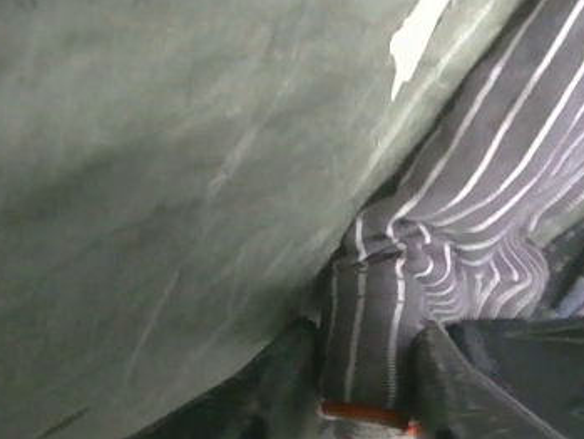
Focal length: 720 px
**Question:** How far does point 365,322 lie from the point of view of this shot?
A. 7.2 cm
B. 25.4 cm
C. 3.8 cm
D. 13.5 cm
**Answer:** D

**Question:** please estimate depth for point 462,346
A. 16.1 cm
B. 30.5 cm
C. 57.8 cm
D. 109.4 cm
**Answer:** A

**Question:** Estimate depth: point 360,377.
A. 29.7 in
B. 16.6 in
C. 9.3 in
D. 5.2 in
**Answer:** D

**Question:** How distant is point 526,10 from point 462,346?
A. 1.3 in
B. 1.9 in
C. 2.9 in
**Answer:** C

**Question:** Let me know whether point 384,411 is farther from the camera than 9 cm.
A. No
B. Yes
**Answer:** B

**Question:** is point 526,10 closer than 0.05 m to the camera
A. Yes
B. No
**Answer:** B

